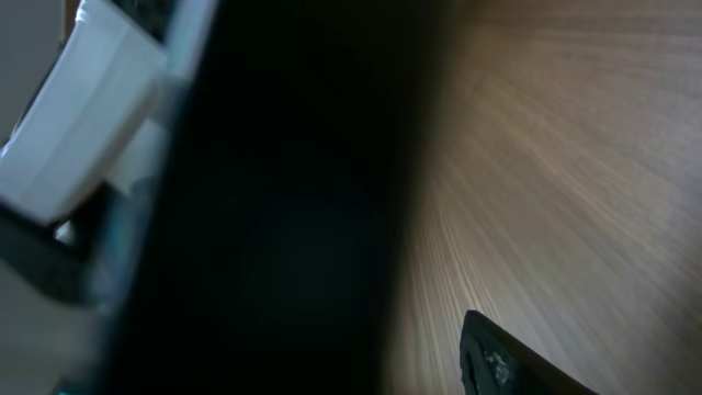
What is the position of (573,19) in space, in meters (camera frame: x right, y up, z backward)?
(0.251, 0.197, -0.392)

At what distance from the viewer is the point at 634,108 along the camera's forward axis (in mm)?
283

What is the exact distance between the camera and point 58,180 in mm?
269

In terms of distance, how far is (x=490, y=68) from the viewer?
0.52 m

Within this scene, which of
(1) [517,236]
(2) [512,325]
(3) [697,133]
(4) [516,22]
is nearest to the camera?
(3) [697,133]

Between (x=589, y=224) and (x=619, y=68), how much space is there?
14.7 centimetres

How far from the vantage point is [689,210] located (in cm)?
22.1

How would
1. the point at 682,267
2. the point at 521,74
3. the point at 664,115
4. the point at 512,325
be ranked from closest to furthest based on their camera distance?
the point at 682,267 → the point at 664,115 → the point at 512,325 → the point at 521,74

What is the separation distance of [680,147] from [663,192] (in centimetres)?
3.3

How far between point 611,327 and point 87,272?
407 millimetres

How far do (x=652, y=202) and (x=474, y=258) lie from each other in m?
0.18

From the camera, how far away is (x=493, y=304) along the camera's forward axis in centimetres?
34.3

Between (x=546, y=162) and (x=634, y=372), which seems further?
(x=546, y=162)

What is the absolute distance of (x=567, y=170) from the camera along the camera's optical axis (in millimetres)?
320

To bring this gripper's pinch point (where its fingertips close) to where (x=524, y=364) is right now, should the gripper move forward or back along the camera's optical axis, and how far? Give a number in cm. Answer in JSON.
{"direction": "back", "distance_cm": 3.0}

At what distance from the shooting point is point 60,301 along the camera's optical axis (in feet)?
1.00

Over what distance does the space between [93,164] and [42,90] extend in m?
0.06

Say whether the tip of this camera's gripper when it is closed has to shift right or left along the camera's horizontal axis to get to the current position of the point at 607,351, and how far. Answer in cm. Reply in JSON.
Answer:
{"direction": "right", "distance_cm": 17.2}

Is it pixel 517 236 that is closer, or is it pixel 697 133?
pixel 697 133

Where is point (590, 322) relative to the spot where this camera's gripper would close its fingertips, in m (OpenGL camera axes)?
(0.173, -0.055, -0.156)

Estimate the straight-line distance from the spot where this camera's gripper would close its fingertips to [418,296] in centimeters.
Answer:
40.0

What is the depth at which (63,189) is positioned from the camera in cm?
27.5

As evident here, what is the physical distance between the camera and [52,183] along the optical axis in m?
0.27

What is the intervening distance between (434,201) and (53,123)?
1.444 feet

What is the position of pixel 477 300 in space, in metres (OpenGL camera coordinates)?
(0.134, -0.107, -0.364)

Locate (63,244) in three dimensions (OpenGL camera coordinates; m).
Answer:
(-0.236, -0.040, -0.292)
